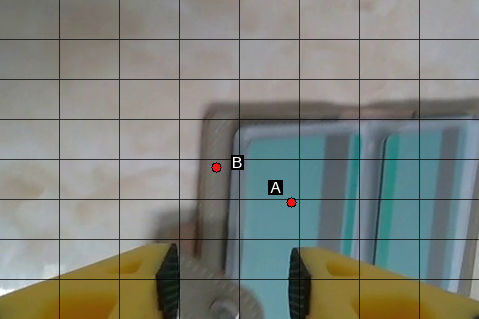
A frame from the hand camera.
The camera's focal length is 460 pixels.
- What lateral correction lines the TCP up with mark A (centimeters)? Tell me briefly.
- Close to 2.2 cm to the right.
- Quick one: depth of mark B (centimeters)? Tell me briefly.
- Somewhere near 16.6 cm.
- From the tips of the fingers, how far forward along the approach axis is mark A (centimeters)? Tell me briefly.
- 7.0 cm along the approach axis.
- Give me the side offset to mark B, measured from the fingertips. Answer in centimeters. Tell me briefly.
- My estimate is 0.7 cm to the left.
